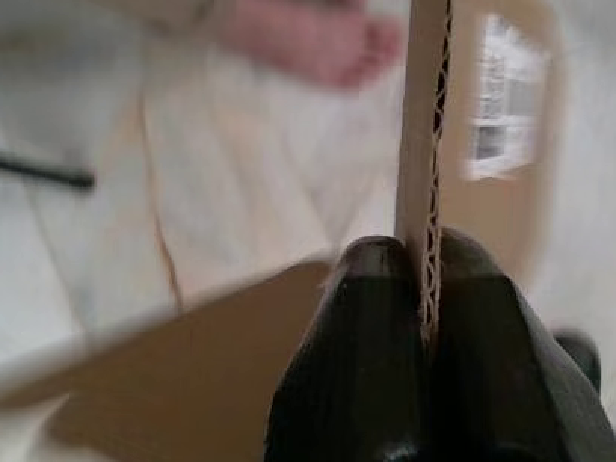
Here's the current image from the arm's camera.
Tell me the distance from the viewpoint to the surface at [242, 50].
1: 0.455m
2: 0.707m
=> 2
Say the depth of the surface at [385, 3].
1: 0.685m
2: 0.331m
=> 1
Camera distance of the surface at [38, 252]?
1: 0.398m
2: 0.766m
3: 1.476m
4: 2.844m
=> 2
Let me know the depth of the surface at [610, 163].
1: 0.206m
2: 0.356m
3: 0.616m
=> 3
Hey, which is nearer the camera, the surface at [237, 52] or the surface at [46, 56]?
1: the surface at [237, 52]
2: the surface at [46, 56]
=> 1
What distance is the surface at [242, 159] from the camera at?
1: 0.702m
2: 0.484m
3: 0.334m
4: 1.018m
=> 1
